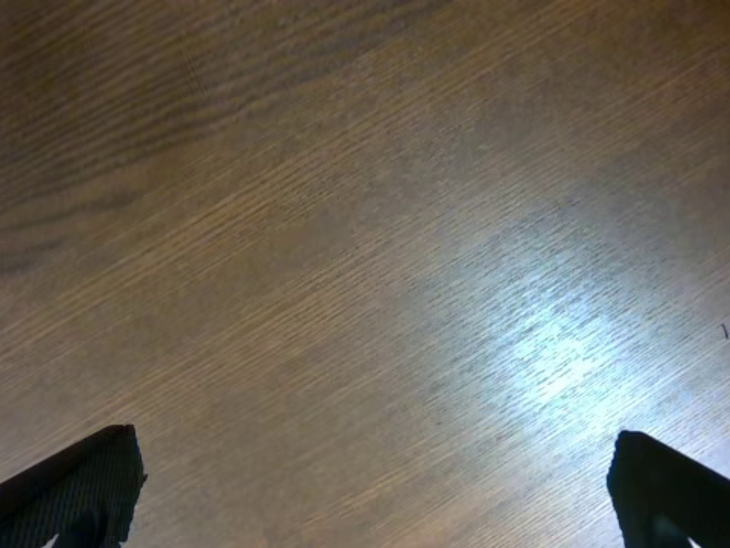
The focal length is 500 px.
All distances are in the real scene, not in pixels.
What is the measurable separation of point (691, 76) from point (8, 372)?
340mm

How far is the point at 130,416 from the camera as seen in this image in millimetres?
233

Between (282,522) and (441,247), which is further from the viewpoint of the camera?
(282,522)

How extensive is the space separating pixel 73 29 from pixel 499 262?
0.667 ft

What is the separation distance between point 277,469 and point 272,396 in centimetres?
4.1

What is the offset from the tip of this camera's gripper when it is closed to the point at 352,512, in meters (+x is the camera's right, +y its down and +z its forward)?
(-0.008, 0.092, 0.167)

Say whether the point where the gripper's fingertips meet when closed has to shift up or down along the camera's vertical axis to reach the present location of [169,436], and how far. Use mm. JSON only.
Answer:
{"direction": "down", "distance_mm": 44}

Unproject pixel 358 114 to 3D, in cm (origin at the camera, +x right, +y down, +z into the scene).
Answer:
(-0.3, -6.8, 21.1)

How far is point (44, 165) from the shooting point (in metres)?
0.200

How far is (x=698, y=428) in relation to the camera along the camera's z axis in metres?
0.278

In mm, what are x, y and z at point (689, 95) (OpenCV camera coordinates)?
(153, -84, 228)

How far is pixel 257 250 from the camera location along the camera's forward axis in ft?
0.722

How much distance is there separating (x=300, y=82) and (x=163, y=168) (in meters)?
0.067

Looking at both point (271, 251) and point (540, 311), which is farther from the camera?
point (540, 311)

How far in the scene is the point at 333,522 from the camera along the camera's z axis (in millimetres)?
263

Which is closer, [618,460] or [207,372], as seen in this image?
[618,460]

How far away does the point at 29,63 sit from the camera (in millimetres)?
190

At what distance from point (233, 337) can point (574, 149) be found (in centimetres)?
18.0

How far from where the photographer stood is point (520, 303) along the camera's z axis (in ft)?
0.798

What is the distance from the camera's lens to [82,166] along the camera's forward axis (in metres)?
0.202

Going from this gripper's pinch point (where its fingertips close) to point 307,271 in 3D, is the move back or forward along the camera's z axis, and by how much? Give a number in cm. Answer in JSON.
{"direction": "forward", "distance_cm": 13.1}

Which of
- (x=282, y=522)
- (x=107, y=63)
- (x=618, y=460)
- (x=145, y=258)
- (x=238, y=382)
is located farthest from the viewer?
(x=282, y=522)

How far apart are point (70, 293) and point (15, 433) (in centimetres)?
7.4

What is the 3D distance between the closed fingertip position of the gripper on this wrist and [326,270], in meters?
0.138

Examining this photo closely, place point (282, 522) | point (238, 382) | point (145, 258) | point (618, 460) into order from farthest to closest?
point (282, 522) → point (238, 382) → point (145, 258) → point (618, 460)

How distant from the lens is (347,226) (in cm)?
22.3

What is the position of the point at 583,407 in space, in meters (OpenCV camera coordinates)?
(0.118, 0.072, 0.264)
